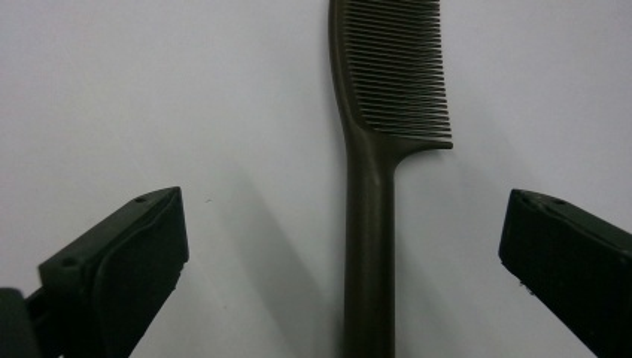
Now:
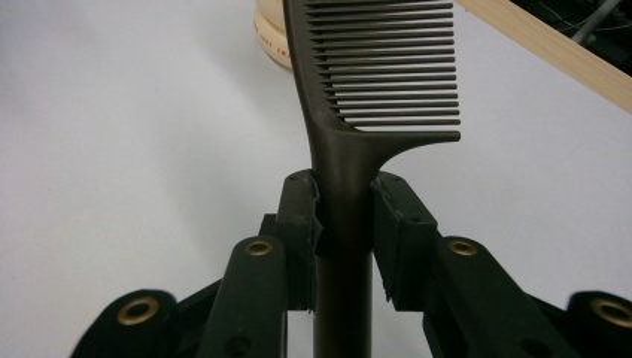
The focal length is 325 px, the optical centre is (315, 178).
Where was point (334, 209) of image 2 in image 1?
moved
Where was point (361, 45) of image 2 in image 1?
moved
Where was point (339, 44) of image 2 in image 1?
moved
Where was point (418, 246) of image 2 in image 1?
on the gripper
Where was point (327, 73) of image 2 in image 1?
moved
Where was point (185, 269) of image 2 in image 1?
[168, 70]
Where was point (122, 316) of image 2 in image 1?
on the gripper
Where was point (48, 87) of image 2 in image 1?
out of view
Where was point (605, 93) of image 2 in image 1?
out of view
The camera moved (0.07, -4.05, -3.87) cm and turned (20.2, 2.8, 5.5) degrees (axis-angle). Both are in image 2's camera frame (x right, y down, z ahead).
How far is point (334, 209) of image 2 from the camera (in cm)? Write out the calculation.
In image 1: it moved, so can't triangulate
Depth by eye ~ 9.6 cm
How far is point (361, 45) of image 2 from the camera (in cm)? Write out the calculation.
In image 1: it moved, so can't triangulate
Depth by eye ~ 9.8 cm
